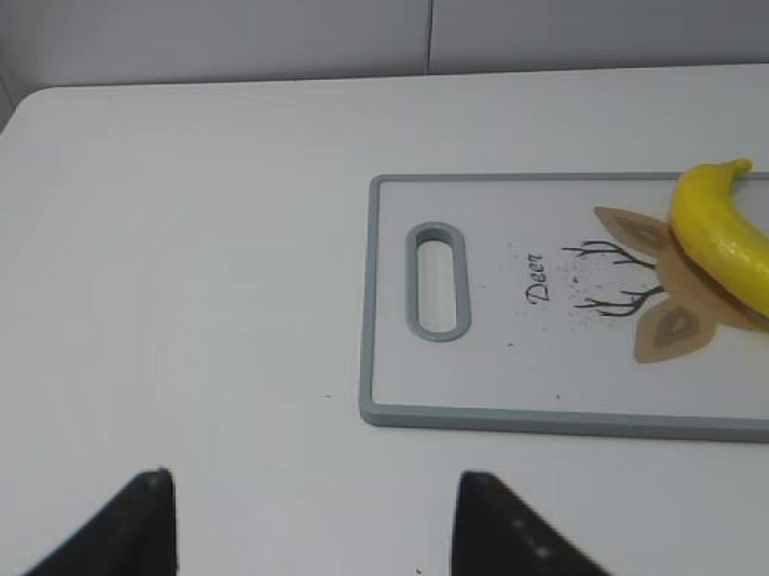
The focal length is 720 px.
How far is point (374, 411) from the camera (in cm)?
41.6
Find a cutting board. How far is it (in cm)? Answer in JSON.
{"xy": [474, 384], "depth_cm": 42.3}
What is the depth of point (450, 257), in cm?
50.0
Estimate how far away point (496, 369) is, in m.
0.428
